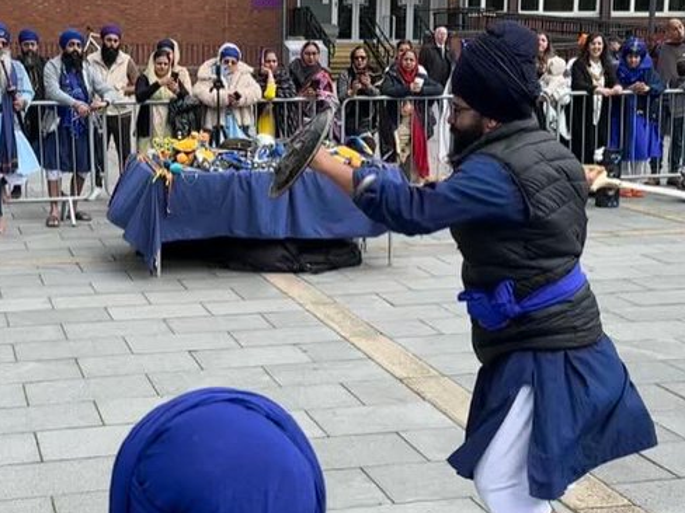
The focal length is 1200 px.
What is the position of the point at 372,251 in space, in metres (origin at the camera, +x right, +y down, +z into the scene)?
(0.27, -0.05, 10.84)

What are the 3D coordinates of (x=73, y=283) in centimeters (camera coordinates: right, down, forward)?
(-208, 21, 922)

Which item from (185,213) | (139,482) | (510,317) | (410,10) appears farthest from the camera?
(410,10)

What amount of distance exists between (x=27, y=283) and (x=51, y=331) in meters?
1.61

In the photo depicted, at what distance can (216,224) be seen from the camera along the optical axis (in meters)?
9.62

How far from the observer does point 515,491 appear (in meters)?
3.64

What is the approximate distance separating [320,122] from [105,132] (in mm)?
9499

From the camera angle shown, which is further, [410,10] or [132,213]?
[410,10]

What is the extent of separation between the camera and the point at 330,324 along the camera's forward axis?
8014mm

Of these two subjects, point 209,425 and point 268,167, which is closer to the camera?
point 209,425

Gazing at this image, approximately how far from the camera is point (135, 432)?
4.69ft

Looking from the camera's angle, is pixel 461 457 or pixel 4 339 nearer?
pixel 461 457

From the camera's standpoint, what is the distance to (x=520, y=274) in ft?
11.8

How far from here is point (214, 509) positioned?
1367mm

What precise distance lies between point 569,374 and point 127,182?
6802mm

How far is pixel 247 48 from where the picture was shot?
1310 inches

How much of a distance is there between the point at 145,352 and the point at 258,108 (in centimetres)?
640

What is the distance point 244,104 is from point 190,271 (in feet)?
12.0

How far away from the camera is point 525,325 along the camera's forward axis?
362cm

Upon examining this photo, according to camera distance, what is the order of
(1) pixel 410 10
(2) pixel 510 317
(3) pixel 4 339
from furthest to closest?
(1) pixel 410 10 → (3) pixel 4 339 → (2) pixel 510 317

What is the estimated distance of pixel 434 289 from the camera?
922cm

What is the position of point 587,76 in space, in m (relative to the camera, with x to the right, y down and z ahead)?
(2.86, -2.11, 14.19)

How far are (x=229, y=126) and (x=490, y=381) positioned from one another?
9.08 metres
